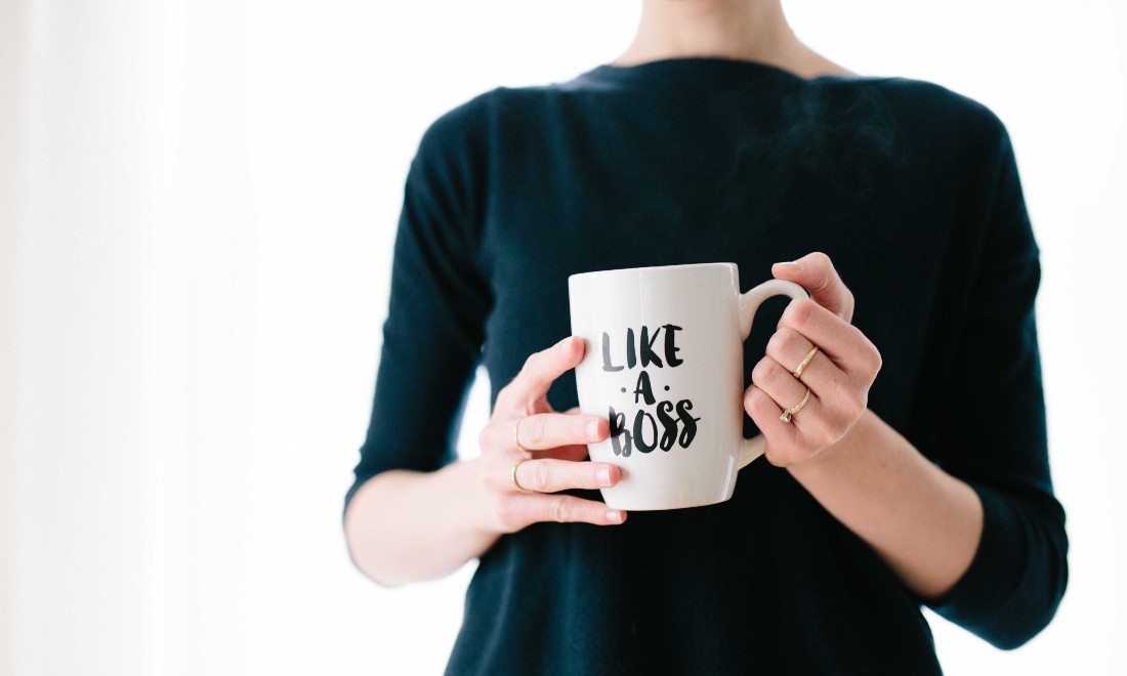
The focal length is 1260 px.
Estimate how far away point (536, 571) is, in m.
0.759
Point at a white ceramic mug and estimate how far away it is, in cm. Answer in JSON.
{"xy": [667, 378], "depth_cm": 62.0}
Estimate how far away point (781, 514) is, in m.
0.746
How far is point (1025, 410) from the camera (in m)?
0.794
